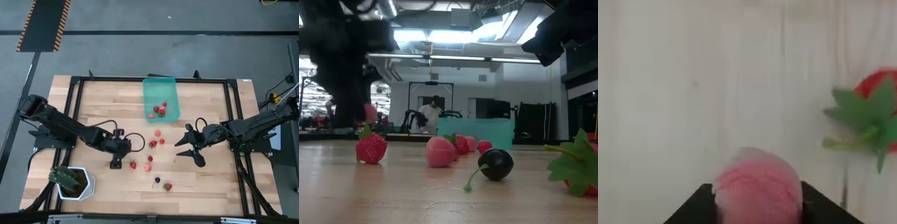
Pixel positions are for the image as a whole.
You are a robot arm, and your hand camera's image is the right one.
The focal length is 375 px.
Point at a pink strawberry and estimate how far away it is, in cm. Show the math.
Position in the image: (756, 211)
Endpoints: (718, 216), (801, 210)
Apparent size = √((801 − 718)² + (216 − 210)²) = 83 px
Real size ≈ 1.9 cm
Distance = focal length × real size / apparent size = 375 × 1.9 / 83 = 8.6 cm
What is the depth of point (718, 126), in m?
0.156
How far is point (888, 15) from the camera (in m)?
0.158
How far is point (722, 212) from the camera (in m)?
0.086
